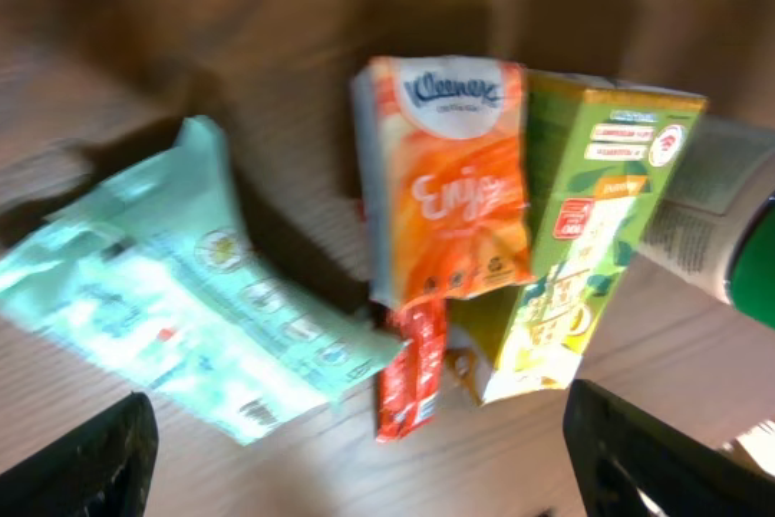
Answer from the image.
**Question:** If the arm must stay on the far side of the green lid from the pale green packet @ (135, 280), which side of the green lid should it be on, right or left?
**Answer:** right

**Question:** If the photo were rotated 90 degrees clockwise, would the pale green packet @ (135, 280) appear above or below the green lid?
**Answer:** above

